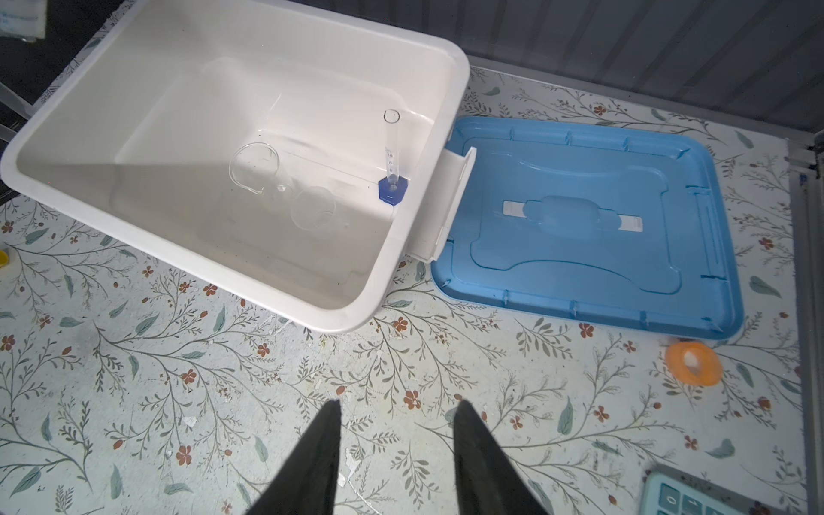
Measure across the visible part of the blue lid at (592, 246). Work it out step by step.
True size ≈ 24.5 cm
Edges: (583, 321), (608, 127)
Size in pixels = sqrt((608 - 583)^2 + (321 - 127)^2) = 196 px
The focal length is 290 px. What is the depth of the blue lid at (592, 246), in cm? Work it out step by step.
Depth = focal length * true size / size in pixels = 290 * 24.5 / 196 = 36.2 cm
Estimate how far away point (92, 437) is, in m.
0.319
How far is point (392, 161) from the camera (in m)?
0.322
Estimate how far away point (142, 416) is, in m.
0.323
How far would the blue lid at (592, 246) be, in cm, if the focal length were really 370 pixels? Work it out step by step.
Depth = focal length * true size / size in pixels = 370 * 24.5 / 196 = 46.2 cm
